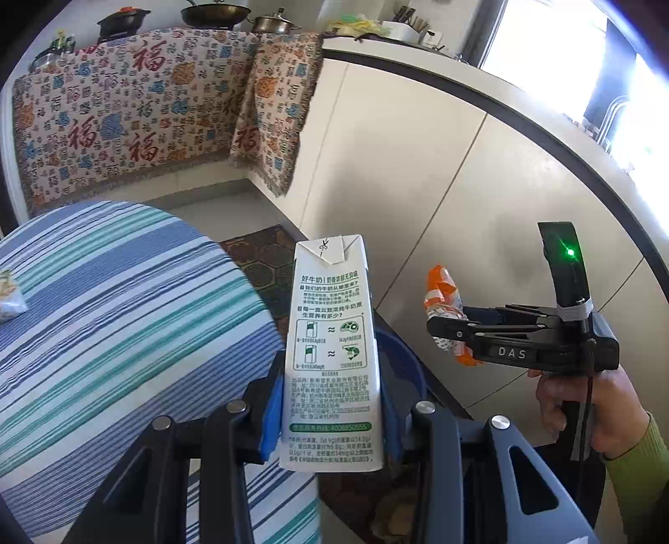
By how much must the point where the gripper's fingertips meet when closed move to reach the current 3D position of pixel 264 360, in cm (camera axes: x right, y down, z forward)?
(-5.4, 2.8, 7.6)

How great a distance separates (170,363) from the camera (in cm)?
17.6

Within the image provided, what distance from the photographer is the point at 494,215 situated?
1.379 ft

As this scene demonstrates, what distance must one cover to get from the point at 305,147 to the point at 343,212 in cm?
27.0

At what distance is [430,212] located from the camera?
532 millimetres

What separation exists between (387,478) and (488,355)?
1.896ft

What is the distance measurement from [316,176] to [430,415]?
31.80 inches

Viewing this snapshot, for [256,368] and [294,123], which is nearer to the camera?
[256,368]

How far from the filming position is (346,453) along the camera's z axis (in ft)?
0.257

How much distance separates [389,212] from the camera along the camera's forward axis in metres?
0.619

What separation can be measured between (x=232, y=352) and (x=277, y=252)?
805 mm

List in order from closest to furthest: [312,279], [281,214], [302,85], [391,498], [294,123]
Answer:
[312,279] < [391,498] < [302,85] < [294,123] < [281,214]

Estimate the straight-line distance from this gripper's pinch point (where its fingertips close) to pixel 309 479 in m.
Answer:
0.109

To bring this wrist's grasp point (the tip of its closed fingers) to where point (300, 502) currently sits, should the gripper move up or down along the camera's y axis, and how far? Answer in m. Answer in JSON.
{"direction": "down", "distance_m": 0.119}

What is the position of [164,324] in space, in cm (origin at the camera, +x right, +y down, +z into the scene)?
(-15.0, 3.5, 19.7)

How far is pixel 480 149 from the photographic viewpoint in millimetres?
385

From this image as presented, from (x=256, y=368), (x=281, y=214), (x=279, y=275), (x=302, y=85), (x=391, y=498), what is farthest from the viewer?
(x=281, y=214)

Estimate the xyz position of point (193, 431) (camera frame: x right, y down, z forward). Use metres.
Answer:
(-0.046, 0.049, 0.067)

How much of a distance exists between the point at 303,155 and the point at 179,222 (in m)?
0.611

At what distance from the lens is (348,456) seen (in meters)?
0.078

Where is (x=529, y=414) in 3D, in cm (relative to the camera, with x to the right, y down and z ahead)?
(53.1, 33.9, 45.1)

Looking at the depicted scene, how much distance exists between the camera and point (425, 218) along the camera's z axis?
1.798ft

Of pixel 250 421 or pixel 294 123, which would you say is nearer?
pixel 250 421

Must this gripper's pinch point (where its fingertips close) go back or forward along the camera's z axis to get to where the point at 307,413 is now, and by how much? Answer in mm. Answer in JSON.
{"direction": "back", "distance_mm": 42}

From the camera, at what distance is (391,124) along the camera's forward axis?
50.6 centimetres

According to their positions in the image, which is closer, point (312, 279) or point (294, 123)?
point (312, 279)

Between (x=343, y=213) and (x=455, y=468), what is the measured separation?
29.34 inches
